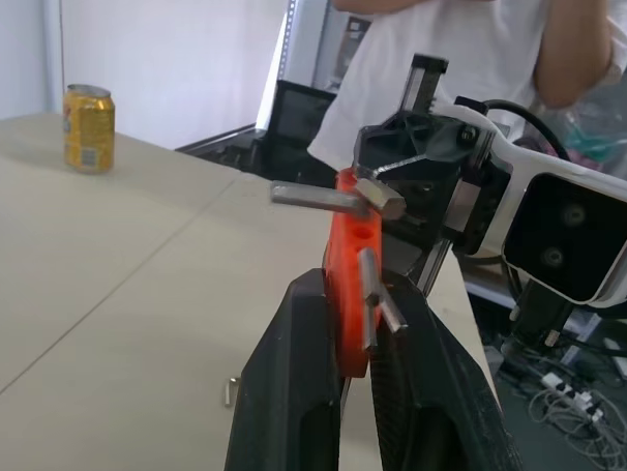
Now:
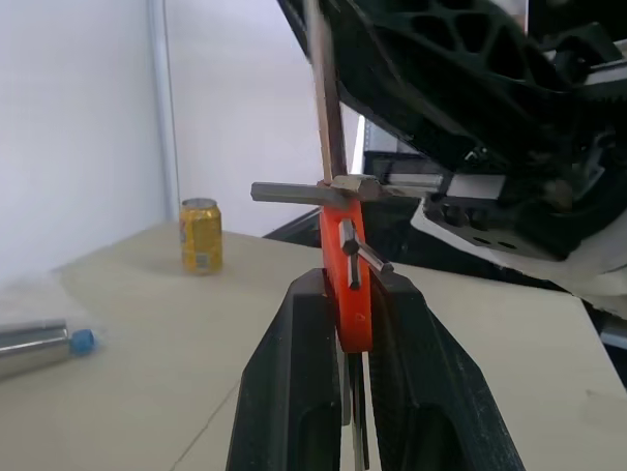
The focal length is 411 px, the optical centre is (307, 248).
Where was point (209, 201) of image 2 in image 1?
[102, 90]
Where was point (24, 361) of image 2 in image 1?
out of view
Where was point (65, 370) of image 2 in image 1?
out of view
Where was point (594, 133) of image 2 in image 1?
moved
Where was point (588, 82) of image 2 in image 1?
moved
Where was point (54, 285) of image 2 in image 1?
out of view
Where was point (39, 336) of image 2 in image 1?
out of view
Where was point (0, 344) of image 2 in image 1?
out of view
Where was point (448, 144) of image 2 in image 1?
on the gripper
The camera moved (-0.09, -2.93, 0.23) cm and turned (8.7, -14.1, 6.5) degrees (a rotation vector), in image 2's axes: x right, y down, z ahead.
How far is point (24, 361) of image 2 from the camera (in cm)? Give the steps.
Same point in image 1: out of view, so can't triangulate
Depth ≈ 40.3 cm
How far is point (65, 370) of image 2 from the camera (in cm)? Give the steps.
Same point in image 1: out of view, so can't triangulate
Depth ≈ 42.3 cm
